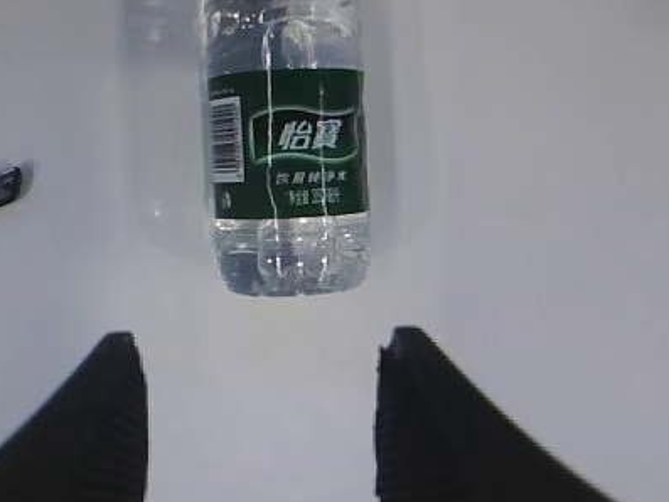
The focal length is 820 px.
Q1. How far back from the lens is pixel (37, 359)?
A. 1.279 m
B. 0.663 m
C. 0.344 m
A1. C.

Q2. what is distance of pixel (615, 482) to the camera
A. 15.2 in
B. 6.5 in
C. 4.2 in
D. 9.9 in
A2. A.

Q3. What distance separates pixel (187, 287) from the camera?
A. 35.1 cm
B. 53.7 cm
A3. A.

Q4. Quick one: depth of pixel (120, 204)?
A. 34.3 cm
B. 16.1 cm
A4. A.

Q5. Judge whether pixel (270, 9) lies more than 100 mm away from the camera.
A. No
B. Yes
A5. B.

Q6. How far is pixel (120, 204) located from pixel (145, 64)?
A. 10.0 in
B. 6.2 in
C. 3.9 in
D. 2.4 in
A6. D.

